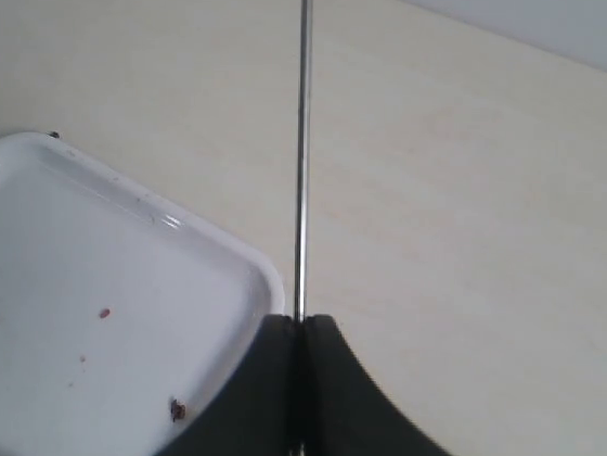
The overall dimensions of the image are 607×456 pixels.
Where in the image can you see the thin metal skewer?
(304, 141)

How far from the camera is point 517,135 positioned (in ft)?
0.969

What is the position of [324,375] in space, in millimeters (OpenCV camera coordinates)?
(3, 24, 90)

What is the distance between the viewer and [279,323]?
0.364 feet

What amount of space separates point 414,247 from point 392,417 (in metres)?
0.193

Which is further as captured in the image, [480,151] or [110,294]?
[480,151]

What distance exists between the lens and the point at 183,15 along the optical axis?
0.349 metres

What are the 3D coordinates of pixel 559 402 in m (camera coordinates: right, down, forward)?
(0.108, 0.073, 0.232)

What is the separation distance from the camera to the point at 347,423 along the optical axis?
77mm

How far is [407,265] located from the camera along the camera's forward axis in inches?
10.32

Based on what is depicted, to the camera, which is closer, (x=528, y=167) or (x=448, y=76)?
(x=528, y=167)

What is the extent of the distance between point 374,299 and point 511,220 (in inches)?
3.21

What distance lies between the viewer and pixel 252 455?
0.068 meters

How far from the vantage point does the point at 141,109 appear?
31.3 cm

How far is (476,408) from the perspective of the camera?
0.761 ft

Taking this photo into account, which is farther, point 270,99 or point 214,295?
point 270,99

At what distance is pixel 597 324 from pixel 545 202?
0.064 metres

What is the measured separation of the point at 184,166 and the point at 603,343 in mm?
221
